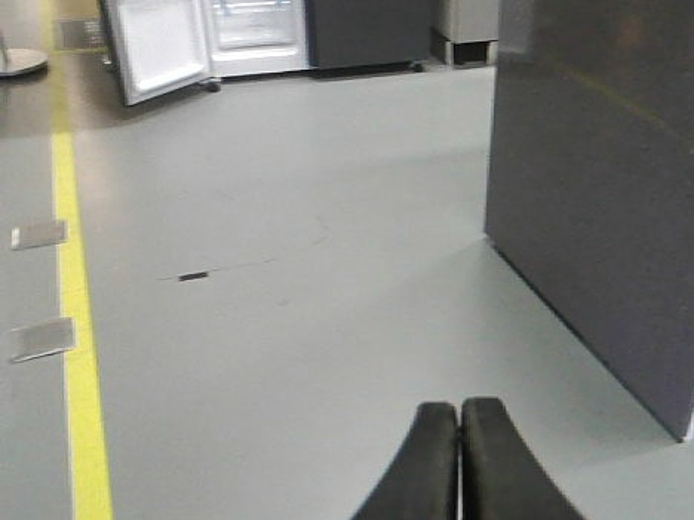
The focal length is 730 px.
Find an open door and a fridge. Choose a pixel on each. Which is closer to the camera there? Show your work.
Open door: pixel (150, 21), depth ≈ 233.9 cm
Fridge: pixel (254, 0), depth ≈ 267.9 cm
Compare the depths: 233.9 < 267.9
Closer: open door
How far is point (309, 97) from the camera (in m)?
2.655
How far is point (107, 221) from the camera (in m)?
1.881
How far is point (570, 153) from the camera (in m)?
1.470
